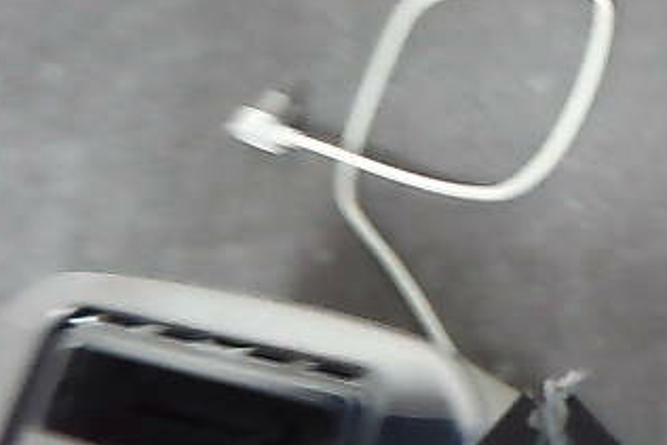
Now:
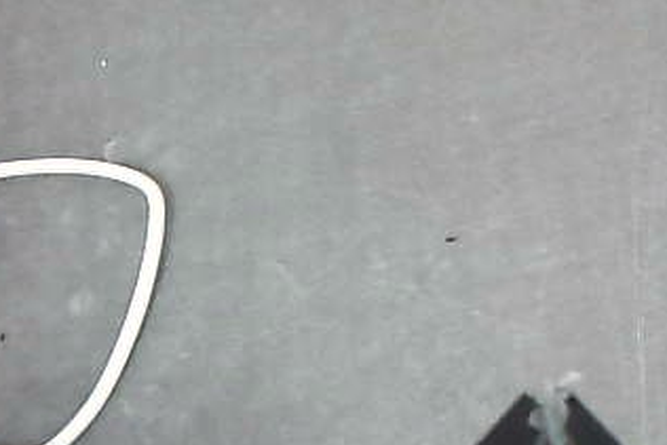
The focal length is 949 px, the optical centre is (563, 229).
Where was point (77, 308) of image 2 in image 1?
[539, 87]
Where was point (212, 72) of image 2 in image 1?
out of view
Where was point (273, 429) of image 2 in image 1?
out of view
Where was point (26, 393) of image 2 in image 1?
[498, 145]
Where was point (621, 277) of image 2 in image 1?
out of view
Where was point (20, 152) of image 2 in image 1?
out of view
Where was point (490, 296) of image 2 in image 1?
out of view
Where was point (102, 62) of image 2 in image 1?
out of view
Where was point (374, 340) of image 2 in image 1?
out of view
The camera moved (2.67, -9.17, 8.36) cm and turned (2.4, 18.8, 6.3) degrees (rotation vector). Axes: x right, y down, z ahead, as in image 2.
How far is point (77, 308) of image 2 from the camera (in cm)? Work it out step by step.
Match in image 1: (539, 87)
Lens distortion: small
With the camera's turn undone = (539, 87) rotated by (-2.4, -18.8, -6.3) degrees = (200, 141)
Shift in y = 141 - 308 = -167 px
Pixels from centre = 141 - 229 = -88 px
Depth = (focal length × move down - pixels from centre × move ahead) / shift = (949 × (-9.17) - (-88) × 8.36) / (-167) = (-8702.33 - (-735.68)) / (-167) = -7966.65 / (-167) = 47.7 cm
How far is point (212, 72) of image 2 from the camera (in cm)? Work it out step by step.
Match in image 1: out of view, so can't triangulate
Depth by eye ≈ 52.2 cm
